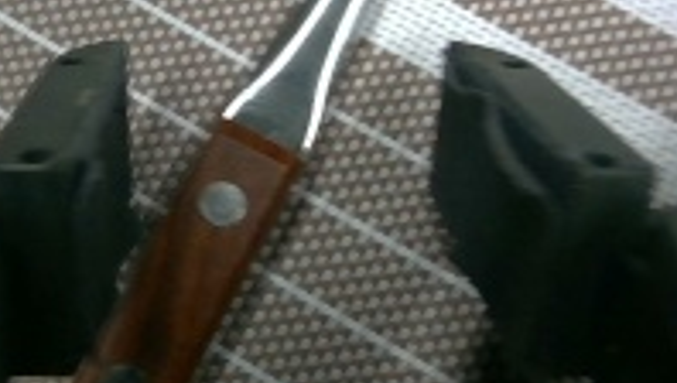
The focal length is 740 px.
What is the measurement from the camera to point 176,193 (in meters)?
0.111

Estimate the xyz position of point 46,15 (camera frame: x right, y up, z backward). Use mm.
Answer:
(-47, 28, -112)

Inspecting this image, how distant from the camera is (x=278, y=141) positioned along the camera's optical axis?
0.110 metres

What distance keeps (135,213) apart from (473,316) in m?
0.051

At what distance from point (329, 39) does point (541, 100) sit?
38 mm

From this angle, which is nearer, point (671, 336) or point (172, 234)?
point (671, 336)

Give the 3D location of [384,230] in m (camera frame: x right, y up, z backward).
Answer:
(0.006, -0.006, -0.112)

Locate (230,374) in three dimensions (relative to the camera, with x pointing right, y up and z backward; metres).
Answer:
(-0.016, -0.027, -0.109)

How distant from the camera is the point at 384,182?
11.3 centimetres

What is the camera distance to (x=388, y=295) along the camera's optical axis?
0.112 m

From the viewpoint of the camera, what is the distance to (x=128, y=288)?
0.340 feet

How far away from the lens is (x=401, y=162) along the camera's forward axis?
11.3 cm

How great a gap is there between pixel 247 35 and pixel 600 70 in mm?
53

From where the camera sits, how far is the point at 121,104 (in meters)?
0.091

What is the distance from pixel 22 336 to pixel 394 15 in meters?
0.072

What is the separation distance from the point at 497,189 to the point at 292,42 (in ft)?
0.140

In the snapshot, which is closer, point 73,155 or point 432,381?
point 73,155

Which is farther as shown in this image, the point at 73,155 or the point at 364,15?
the point at 364,15

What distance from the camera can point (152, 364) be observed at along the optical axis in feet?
0.347

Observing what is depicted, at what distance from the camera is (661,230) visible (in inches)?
2.98
